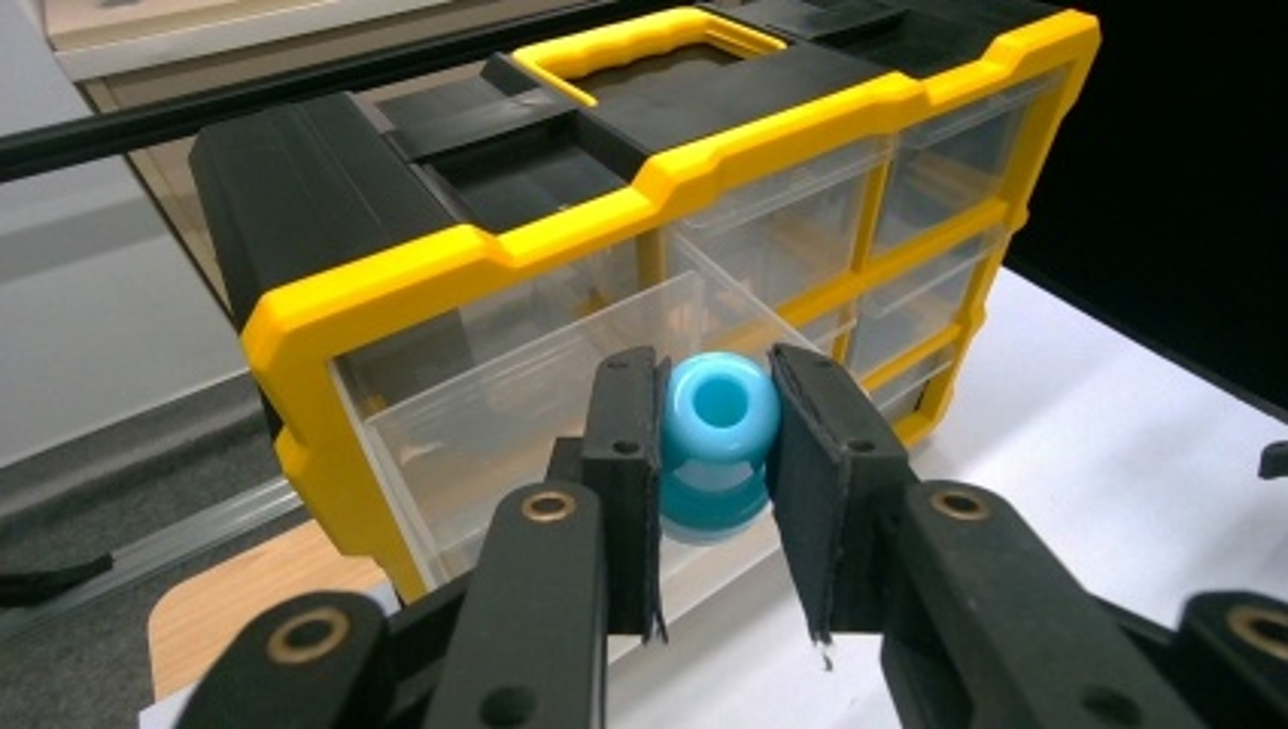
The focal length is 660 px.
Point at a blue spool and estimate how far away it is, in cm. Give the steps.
Location: (715, 441)
Endpoints: (716, 543), (724, 352)
Size in the image = √((724 − 716)² + (543 − 352)²) = 191 px
True size ≈ 2.9 cm
Depth = focal length × true size ÷ size in the image = 660 × 2.9 ÷ 191 = 10.0 cm
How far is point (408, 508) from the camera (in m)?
0.173
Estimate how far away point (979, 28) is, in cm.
31.2
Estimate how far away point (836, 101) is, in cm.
25.6
